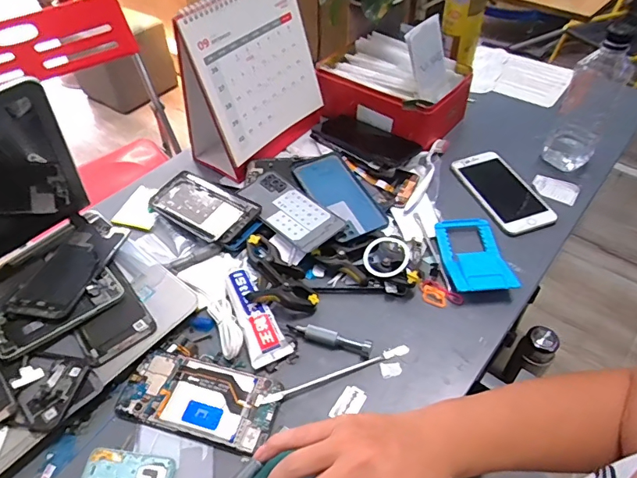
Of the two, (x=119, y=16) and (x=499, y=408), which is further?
(x=119, y=16)

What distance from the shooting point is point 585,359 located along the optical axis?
1.218m

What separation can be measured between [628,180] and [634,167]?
97 millimetres

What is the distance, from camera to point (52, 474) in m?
0.415

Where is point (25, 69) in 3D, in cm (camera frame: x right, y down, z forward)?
(-67.3, -38.8, 103.9)

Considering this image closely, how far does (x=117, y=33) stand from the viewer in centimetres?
106.0

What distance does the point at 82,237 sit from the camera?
1.907 ft

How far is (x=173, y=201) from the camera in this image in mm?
630

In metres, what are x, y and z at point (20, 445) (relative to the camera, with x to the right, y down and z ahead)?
(-0.274, 0.190, 0.416)

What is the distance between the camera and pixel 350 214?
0.591 metres

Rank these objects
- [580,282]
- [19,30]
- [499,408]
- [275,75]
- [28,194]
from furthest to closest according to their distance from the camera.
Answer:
[580,282] > [19,30] > [275,75] > [28,194] > [499,408]

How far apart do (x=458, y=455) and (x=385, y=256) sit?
22.5 centimetres

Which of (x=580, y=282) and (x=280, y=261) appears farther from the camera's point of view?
(x=580, y=282)

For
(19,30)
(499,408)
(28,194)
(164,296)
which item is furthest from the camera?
(19,30)

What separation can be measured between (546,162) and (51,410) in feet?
2.291

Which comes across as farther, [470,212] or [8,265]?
[470,212]

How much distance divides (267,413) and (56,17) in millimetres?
1035

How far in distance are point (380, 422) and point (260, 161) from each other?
1.367 feet

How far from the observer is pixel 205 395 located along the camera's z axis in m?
0.448

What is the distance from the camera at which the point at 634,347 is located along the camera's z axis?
1255 mm

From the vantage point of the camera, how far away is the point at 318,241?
0.555m

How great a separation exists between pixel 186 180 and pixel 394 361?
0.384m

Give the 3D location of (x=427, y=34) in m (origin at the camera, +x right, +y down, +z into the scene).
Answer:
(0.162, -0.304, 0.673)
